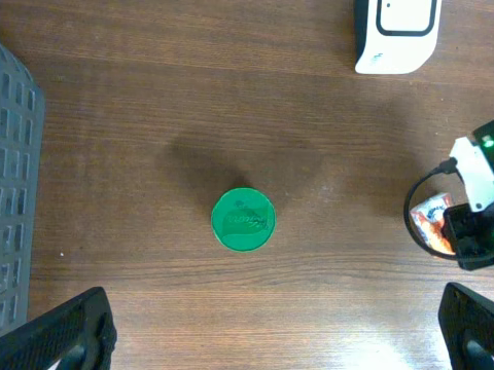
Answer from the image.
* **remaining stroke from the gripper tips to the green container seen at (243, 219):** 8.6 in
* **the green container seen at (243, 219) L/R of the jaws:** left
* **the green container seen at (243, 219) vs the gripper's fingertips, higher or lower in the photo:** higher
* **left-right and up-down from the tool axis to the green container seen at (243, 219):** 1.4 in left, 4.3 in down
